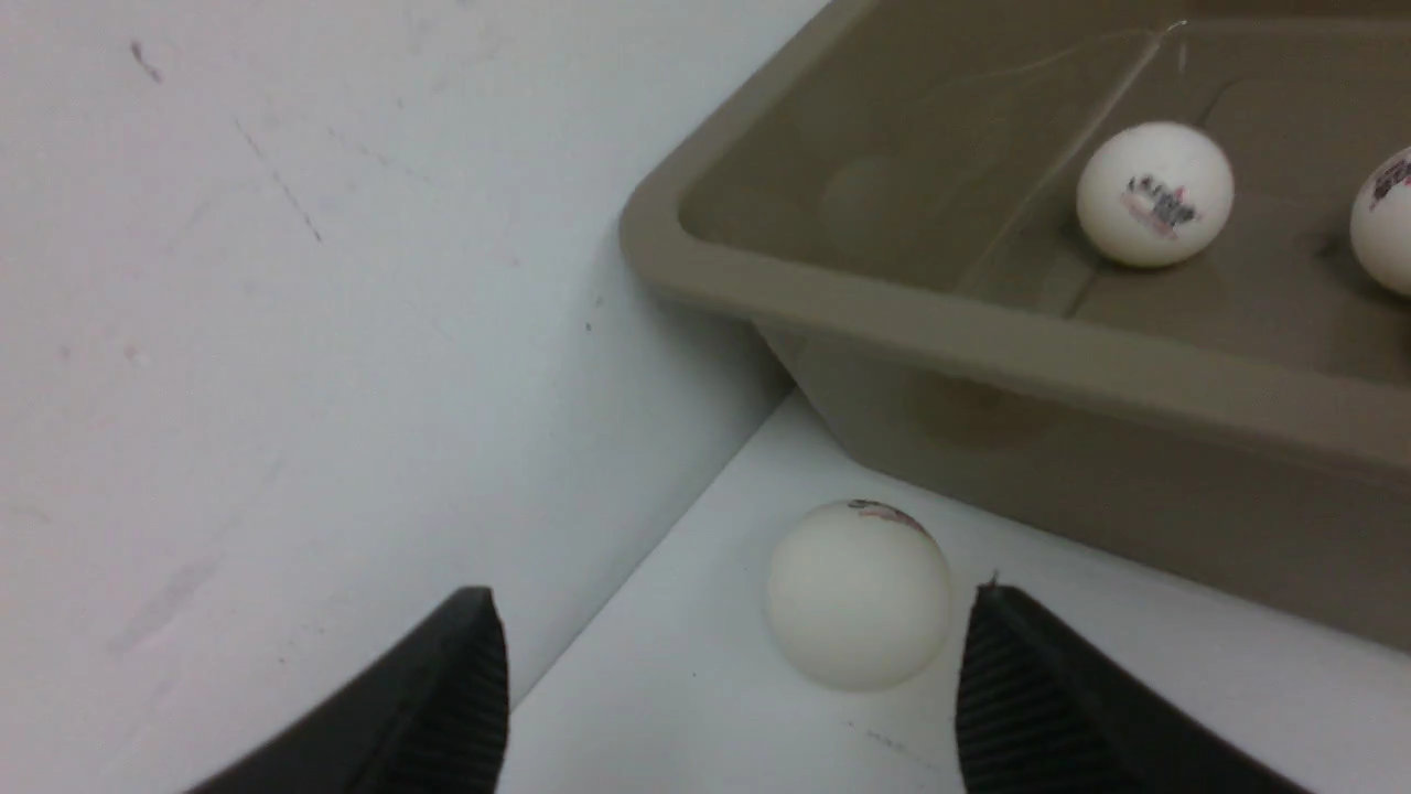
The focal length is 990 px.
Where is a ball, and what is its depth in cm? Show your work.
Pixel: (1159, 180)
Opposite edges: (1077, 195), (1232, 195)
Size in pixels = 1232 - 1077 = 155 px
Real size ≈ 4.3 cm
Depth = focal length × real size / size in pixels = 990 × 4.3 / 155 = 27.5 cm
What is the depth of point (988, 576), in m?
0.242
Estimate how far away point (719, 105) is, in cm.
25.1
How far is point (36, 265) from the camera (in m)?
0.149
